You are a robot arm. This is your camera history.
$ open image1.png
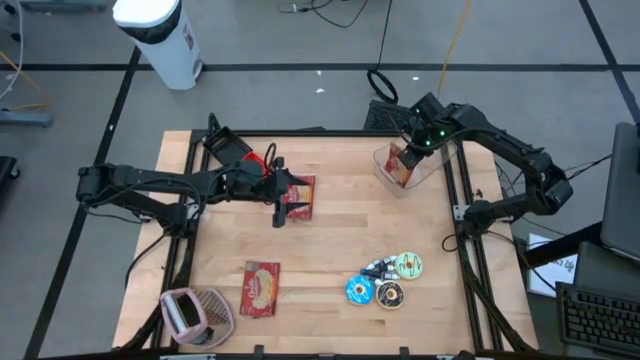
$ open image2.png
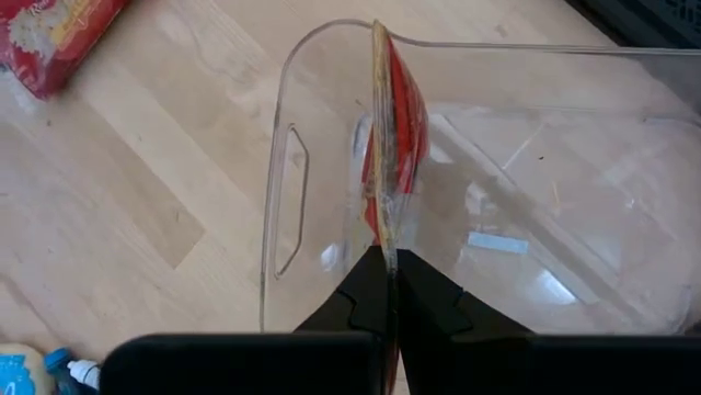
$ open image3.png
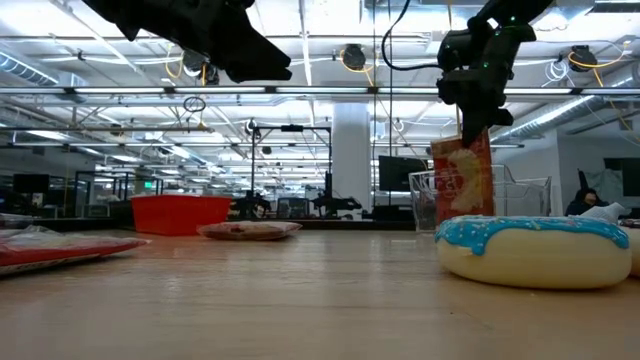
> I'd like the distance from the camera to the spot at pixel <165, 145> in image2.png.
0.301 m
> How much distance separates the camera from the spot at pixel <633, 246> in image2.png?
0.226 m
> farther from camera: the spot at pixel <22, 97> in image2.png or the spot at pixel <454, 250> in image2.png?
The spot at pixel <22, 97> in image2.png
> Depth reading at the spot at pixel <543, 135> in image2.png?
0.235 m
